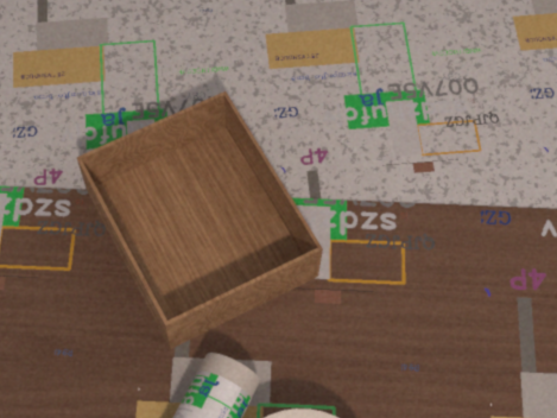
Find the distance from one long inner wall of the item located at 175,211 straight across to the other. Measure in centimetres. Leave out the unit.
12.2
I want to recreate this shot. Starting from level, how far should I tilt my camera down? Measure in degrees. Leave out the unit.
63
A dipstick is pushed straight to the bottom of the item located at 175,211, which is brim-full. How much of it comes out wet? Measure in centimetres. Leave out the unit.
4.8
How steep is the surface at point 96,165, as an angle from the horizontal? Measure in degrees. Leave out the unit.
90
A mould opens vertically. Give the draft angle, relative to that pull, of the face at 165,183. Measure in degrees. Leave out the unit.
90
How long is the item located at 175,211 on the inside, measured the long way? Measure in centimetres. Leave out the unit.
14.8
